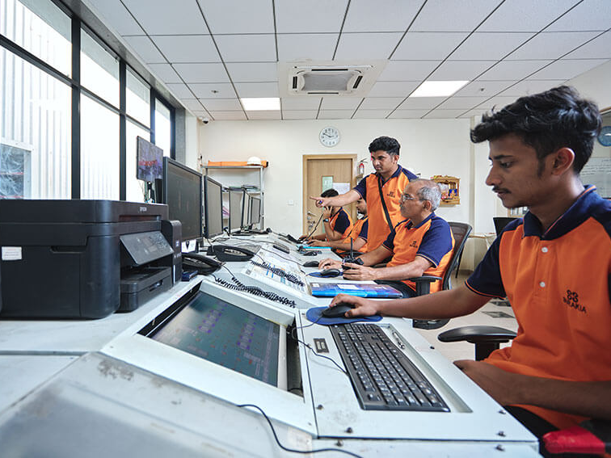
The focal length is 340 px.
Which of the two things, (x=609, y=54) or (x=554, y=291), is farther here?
(x=609, y=54)

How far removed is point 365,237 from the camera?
3.67 metres

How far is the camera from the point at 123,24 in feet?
10.2

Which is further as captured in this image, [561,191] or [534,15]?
[534,15]

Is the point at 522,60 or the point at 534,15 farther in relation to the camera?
the point at 522,60

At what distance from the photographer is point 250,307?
1.01 meters

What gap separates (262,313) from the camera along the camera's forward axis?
3.31ft

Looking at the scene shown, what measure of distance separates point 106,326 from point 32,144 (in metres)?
3.12

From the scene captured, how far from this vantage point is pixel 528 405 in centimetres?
77

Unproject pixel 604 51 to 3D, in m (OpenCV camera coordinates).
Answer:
(3.17, -1.89, 3.74)

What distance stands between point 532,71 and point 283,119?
142 inches

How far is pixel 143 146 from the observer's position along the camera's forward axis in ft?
6.03

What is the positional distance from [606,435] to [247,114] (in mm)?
5784

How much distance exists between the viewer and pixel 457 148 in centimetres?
610

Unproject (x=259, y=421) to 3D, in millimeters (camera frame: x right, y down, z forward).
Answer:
(-63, 262, 460)

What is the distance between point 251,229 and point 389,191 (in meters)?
1.91

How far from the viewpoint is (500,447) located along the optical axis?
0.46 m

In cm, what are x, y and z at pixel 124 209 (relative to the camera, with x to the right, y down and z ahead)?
(-41, -4, 75)

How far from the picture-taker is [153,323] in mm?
705

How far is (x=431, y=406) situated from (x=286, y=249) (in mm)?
2214

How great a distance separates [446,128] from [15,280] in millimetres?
6516

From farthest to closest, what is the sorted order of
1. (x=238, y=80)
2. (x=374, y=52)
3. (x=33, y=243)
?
1. (x=238, y=80)
2. (x=374, y=52)
3. (x=33, y=243)

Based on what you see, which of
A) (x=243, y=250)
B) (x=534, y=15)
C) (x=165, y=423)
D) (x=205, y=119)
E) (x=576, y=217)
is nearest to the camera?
(x=165, y=423)
